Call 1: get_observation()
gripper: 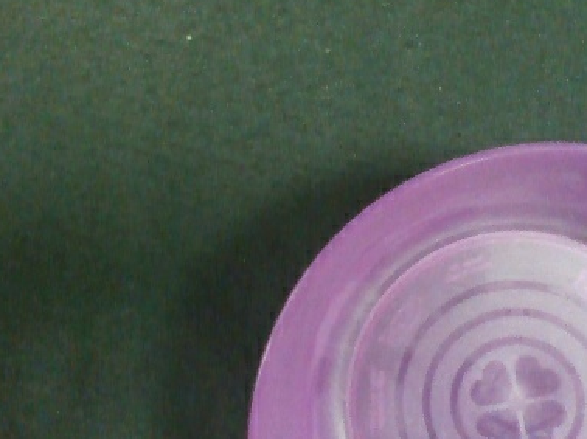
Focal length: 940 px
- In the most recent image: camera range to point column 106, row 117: 0.23 meters
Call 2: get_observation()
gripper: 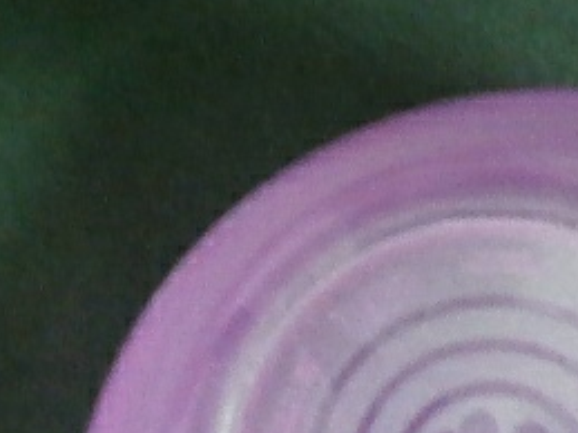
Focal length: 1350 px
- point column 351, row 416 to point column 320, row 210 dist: 0.03 meters
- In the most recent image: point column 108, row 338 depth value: 0.21 meters
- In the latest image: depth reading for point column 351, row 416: 0.21 meters
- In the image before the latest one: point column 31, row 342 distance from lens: 0.23 meters
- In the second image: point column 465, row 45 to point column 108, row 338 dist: 0.07 meters
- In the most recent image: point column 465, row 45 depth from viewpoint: 0.21 meters
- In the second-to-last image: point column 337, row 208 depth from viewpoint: 0.22 meters
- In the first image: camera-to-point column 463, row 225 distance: 0.22 meters
